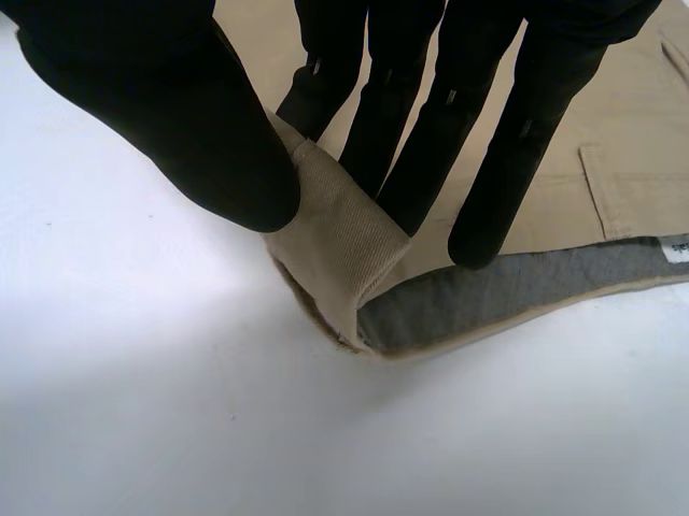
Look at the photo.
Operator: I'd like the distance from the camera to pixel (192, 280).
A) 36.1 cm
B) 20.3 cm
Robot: B)
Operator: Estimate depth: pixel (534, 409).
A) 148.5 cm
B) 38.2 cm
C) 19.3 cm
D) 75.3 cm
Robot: C)
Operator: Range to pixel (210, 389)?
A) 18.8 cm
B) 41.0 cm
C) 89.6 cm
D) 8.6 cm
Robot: A)
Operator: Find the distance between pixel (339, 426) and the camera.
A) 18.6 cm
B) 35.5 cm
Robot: A)
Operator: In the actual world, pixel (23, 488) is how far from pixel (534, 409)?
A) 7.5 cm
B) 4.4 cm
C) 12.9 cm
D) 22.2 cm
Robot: D)
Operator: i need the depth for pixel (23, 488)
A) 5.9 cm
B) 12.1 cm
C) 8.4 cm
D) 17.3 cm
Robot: D)
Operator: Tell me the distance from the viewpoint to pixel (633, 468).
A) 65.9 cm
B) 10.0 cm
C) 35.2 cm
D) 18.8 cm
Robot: D)
